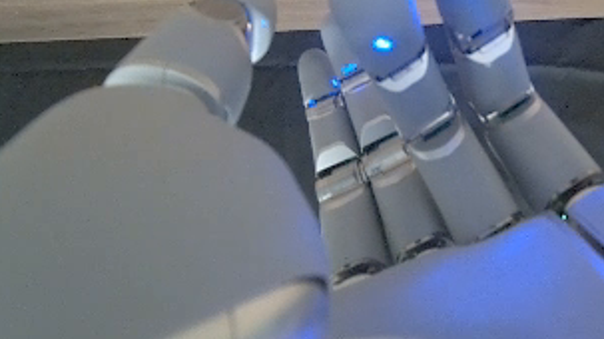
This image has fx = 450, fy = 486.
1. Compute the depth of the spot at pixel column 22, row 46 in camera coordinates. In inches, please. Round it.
39 in
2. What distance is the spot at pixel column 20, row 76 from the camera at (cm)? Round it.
100 cm
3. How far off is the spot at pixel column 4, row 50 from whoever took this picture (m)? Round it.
1.02 m
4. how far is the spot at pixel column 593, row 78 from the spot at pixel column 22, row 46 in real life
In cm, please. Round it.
101 cm
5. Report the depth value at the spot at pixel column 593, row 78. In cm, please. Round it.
51 cm
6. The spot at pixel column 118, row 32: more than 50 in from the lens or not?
nope
